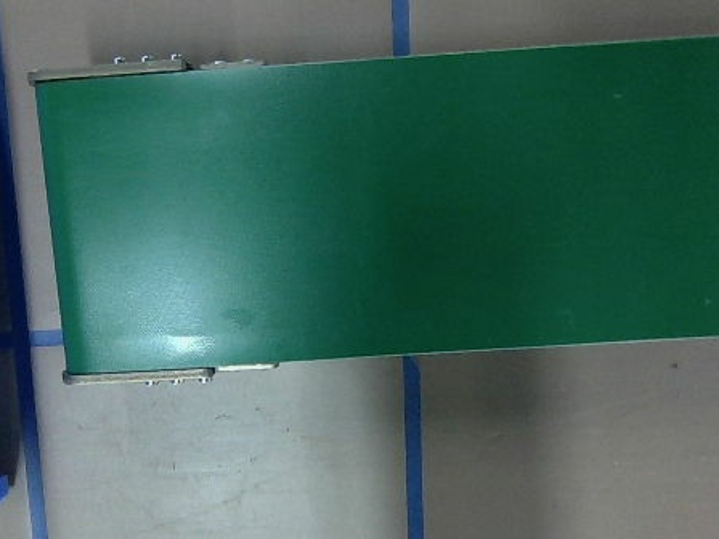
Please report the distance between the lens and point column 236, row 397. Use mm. It's about 458 millimeters away.
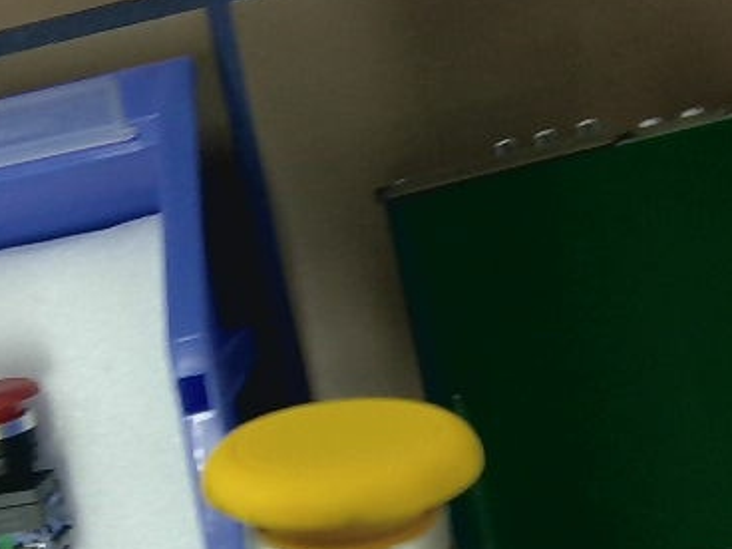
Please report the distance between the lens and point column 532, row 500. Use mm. It's about 326 millimeters away.
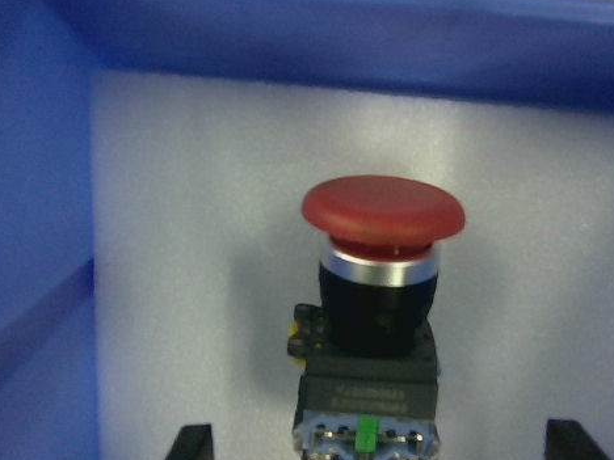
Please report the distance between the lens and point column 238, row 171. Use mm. It's about 172 millimeters away.
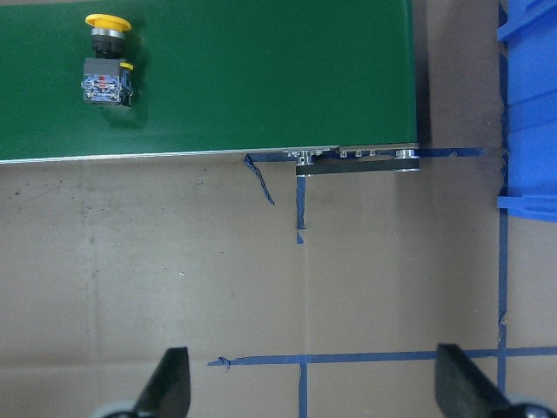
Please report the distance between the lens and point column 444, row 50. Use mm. It's about 464 millimeters away.
